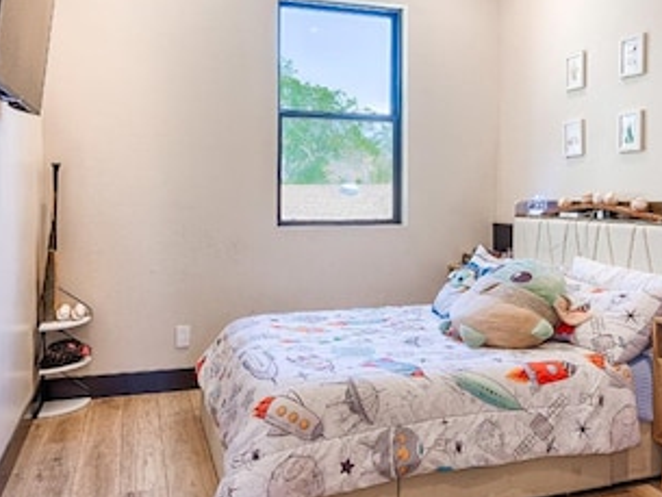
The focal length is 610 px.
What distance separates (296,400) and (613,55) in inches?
102

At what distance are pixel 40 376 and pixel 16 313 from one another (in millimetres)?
805

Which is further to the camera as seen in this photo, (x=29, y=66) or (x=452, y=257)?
(x=452, y=257)

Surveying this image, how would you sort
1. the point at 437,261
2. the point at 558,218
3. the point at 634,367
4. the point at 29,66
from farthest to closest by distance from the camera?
the point at 437,261 → the point at 558,218 → the point at 634,367 → the point at 29,66

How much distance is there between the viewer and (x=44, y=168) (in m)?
3.59

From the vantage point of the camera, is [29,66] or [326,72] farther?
[326,72]

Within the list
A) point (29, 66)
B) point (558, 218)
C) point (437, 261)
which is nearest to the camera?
point (29, 66)

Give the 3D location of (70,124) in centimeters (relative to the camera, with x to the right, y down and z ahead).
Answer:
(-155, -75, 364)

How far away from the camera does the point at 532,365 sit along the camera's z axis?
249 centimetres

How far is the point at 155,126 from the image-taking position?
3779 millimetres

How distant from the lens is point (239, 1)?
3840 millimetres

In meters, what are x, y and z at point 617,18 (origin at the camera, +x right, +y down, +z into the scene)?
(1.57, -1.27, 3.27)

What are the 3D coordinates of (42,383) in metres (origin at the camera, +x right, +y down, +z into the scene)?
(-1.67, 0.76, 3.66)

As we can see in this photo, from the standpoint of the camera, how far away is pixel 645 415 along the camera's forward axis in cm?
264

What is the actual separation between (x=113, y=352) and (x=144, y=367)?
21cm

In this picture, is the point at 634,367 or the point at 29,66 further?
the point at 634,367

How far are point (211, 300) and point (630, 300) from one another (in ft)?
7.96

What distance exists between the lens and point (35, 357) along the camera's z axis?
3491 millimetres

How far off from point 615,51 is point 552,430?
2.11 m

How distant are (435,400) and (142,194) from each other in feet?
7.63

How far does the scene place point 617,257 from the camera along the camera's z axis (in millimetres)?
3184

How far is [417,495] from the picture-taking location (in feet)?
7.75

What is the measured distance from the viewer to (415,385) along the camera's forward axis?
7.61ft
